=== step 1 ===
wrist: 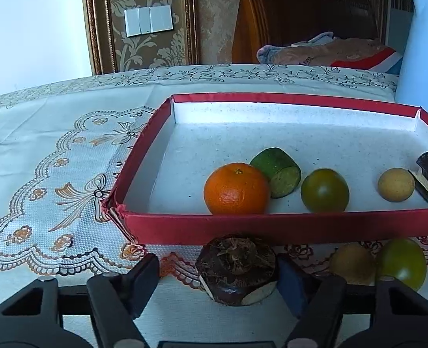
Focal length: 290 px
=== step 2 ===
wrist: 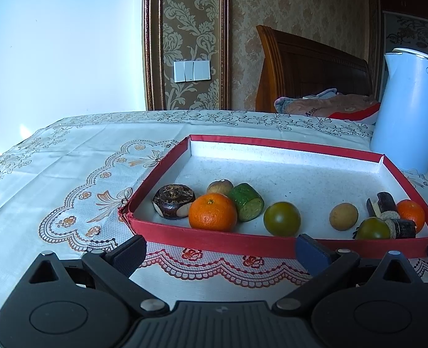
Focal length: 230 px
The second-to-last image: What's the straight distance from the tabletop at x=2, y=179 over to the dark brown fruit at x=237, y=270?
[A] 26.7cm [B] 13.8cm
[A] 26.7cm
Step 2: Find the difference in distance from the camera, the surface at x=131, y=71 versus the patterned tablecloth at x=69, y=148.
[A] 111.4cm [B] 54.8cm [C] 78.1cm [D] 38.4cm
[D] 38.4cm
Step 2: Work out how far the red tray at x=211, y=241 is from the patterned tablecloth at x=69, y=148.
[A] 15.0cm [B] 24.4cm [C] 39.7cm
[C] 39.7cm
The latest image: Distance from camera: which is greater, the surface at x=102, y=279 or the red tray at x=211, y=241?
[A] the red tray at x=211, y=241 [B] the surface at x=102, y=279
[A] the red tray at x=211, y=241
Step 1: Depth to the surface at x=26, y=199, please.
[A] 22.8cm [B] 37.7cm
[A] 22.8cm
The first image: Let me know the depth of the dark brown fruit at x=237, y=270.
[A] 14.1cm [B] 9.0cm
[A] 14.1cm
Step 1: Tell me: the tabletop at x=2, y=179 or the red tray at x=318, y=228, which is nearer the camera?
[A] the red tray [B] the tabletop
[A] the red tray
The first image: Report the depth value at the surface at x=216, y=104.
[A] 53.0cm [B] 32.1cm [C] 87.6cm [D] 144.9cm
[B] 32.1cm
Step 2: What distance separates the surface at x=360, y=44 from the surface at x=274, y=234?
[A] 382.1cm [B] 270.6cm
[B] 270.6cm
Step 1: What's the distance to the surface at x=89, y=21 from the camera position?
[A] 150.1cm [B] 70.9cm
[B] 70.9cm
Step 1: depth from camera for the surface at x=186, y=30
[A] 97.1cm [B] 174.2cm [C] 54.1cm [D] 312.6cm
[A] 97.1cm
